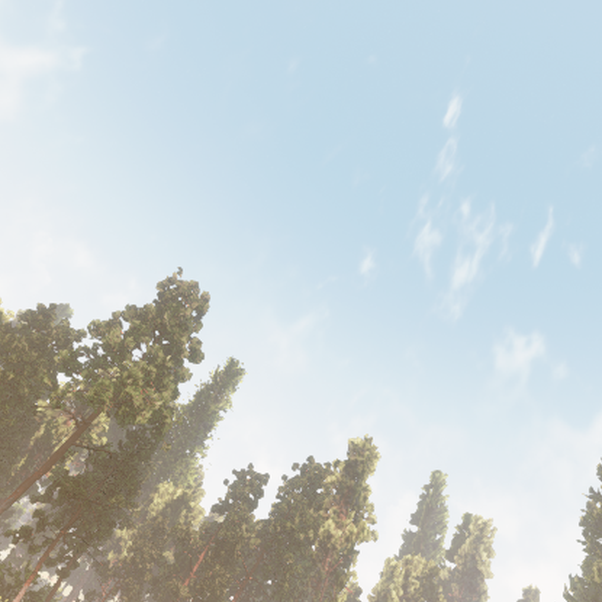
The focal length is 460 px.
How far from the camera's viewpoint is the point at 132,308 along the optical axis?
76.0 meters

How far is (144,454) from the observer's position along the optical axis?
69272mm

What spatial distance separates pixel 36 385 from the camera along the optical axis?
233 ft

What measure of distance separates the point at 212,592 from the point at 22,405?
3840 cm

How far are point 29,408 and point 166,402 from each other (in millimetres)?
18299

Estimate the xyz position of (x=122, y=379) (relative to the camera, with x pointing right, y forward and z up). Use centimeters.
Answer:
(-2400, 6628, -1150)

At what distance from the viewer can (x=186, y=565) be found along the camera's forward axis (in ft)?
251

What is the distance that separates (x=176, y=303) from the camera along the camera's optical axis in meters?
78.7

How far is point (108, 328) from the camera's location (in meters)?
71.0

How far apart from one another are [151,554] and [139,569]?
2548 mm

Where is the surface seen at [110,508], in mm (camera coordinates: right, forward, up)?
(-26322, 65823, -29779)

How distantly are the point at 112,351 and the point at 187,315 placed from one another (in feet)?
40.8

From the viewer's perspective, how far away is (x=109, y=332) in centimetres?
7072

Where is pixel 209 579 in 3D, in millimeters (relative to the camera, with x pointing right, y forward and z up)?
(-14474, 71921, -45272)

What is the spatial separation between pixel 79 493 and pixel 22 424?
19008 millimetres

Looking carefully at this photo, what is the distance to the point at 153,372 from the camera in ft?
226

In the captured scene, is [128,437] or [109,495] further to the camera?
[128,437]

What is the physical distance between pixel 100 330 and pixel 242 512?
36.6 meters

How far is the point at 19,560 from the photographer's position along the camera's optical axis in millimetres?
81253
